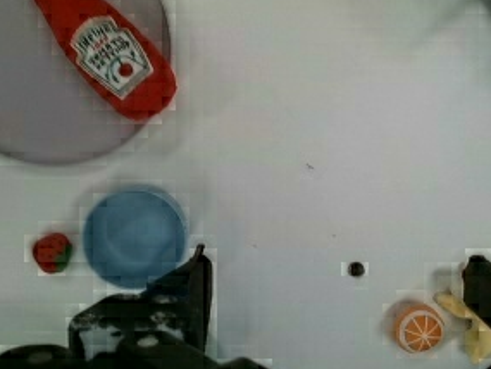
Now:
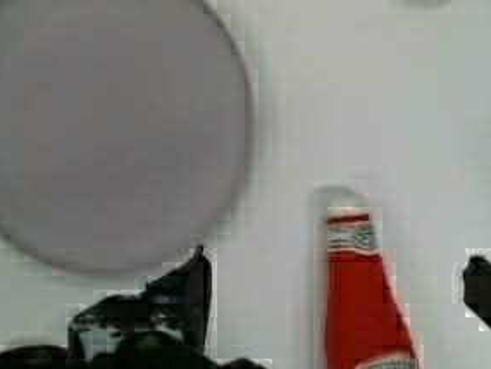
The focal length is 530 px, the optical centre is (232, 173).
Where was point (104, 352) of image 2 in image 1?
on the gripper
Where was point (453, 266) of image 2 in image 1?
out of view
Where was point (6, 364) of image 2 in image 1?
on the gripper
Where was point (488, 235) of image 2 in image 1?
out of view
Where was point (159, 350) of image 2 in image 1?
on the gripper
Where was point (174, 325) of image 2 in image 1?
on the gripper
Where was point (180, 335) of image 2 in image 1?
on the gripper
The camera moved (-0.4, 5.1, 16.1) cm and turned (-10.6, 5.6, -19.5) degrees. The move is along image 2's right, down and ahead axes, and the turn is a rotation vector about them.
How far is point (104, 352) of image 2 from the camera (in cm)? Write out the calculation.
Same point in image 1: it moves with the camera, so can't triangulate
Depth ≈ 10.4 cm
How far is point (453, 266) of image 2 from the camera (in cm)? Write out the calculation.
Same point in image 1: out of view, so can't triangulate
Depth ≈ 42.7 cm
